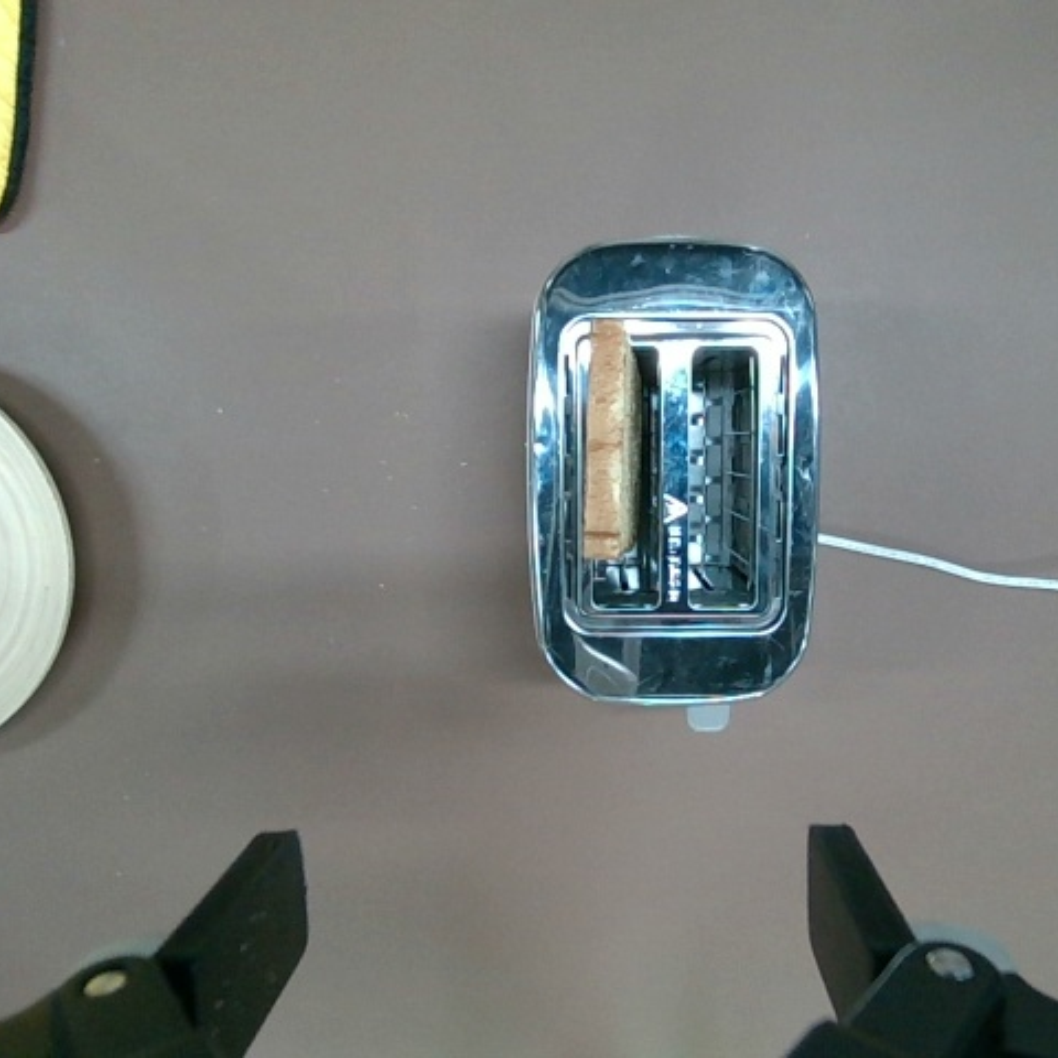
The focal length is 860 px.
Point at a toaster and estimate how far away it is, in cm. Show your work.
Position in the image: (688, 616)
Endpoints: (672, 239), (672, 704)
Apparent span = 704 - 239 = 465 px
Real span ~ 24.8 cm
Depth = focal length * real span / apparent span = 860 * 24.8 / 465 = 45.9 cm
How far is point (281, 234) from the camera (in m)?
0.60
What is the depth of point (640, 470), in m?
0.48
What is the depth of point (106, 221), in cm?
60.3
